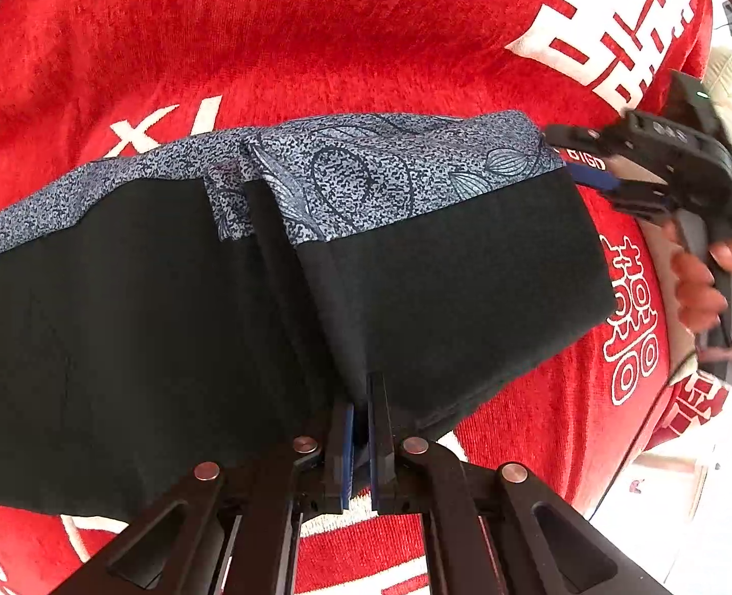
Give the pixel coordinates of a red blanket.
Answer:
[308,45]

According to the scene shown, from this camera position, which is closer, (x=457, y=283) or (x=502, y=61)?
(x=457, y=283)

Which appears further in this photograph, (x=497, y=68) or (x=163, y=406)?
(x=497, y=68)

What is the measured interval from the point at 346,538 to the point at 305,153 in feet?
0.64

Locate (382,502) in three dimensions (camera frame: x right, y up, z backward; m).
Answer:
(0.004, -0.049, -0.064)

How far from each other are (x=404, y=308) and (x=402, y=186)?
0.192ft

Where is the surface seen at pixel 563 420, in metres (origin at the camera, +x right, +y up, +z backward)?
(0.149, -0.092, -0.192)

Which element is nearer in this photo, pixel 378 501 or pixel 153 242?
pixel 378 501

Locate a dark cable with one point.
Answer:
[632, 444]

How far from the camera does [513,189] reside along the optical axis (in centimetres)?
17.2

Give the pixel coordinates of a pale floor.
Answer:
(681,515)

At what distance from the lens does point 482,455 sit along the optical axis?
0.17 m

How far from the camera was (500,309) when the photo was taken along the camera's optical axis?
5.82 inches

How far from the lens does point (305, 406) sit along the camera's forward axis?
0.12 metres

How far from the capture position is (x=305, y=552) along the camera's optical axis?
12.6 centimetres

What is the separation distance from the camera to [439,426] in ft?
0.44

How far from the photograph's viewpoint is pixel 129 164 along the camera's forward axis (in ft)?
0.41

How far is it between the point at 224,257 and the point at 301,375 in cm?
6.5

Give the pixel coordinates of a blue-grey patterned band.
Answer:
[374,167]

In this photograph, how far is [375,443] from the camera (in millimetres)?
79

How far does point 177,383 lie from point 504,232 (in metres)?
0.18
